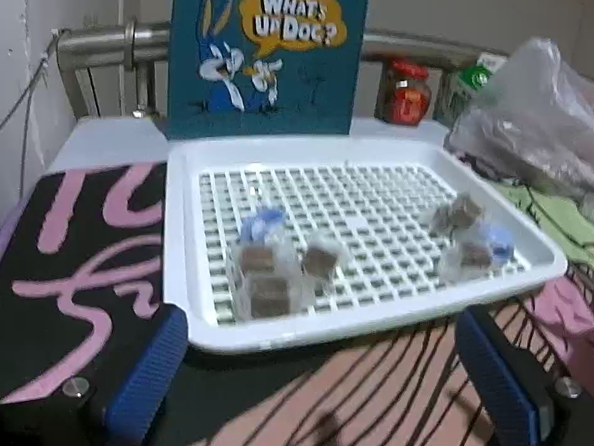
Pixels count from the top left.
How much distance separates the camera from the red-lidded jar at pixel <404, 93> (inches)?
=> 23.7 inches from the camera.
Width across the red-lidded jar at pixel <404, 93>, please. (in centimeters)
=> Looks like 8.6 centimeters.
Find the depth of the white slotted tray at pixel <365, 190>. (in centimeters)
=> It's about 39.4 centimeters away.
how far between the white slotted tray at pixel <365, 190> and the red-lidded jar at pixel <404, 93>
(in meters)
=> I'd say 0.280 meters.
